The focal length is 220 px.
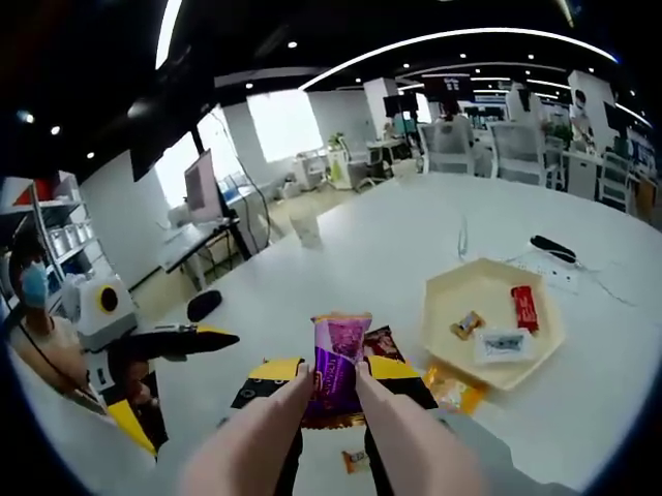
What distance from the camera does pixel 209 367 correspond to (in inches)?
11.24

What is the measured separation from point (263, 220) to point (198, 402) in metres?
2.153

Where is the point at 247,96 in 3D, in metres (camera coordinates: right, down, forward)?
(-1.970, -3.598, 3.693)

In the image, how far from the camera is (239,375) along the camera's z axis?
10.44 inches

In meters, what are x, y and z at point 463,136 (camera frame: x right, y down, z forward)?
(1.026, -0.944, 1.330)

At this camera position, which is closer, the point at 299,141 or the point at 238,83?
the point at 238,83

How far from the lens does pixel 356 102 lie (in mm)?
5330

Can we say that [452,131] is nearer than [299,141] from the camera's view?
Yes

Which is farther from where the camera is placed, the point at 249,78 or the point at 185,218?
the point at 249,78

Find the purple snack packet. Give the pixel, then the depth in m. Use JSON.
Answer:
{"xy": [337, 364], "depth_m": 0.107}

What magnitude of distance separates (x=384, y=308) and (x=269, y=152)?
5036 millimetres

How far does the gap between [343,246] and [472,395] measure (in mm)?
413

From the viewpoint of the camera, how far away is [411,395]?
0.068 metres

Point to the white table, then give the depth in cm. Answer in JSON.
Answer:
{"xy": [372, 248], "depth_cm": 47.3}

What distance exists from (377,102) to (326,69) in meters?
2.036

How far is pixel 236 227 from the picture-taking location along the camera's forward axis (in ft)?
2.648

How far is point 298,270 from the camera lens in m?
0.476

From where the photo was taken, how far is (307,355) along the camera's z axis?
0.277 meters

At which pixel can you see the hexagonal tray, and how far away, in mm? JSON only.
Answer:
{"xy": [446, 307], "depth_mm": 273}

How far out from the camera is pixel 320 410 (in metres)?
0.094
